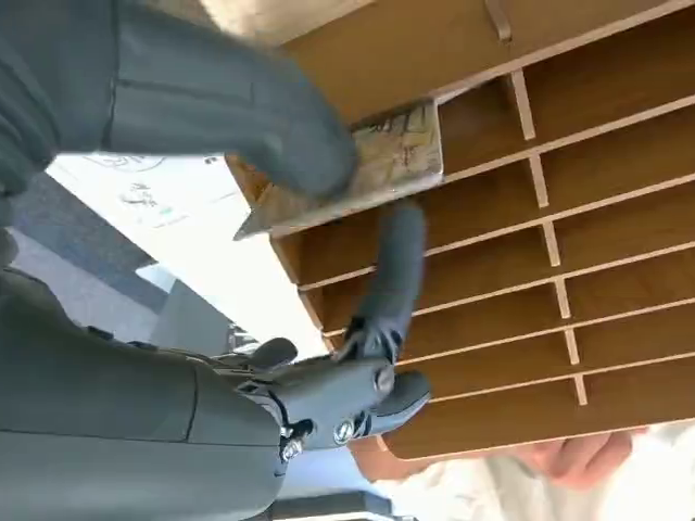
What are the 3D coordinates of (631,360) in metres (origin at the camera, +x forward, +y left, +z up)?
(0.194, -0.116, -0.041)

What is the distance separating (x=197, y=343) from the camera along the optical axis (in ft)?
4.475

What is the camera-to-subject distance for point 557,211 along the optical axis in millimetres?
161

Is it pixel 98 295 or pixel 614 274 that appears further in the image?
pixel 98 295

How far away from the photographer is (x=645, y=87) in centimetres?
14.6

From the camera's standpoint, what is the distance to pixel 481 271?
0.624 ft

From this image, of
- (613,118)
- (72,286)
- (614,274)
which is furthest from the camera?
(72,286)

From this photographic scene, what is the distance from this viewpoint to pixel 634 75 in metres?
0.150

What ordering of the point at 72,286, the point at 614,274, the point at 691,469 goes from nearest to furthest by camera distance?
1. the point at 614,274
2. the point at 691,469
3. the point at 72,286

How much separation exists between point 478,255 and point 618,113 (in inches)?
2.84

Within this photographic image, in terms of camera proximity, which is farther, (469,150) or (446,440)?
(446,440)

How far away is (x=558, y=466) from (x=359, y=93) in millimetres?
421

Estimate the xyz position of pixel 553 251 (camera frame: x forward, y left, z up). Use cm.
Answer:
(17.3, -7.5, 0.3)

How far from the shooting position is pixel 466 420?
23.5 cm

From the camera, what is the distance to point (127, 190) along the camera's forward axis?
230 millimetres

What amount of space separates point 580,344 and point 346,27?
6.54 inches

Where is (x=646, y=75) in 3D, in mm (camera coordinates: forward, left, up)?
(148, -93, 58)

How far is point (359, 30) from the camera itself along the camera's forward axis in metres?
0.184

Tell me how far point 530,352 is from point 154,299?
169.1 cm

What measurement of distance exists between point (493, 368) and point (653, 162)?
106mm

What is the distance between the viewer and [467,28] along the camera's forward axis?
0.154m

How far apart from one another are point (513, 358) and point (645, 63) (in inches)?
4.97

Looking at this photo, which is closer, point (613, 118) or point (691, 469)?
point (613, 118)
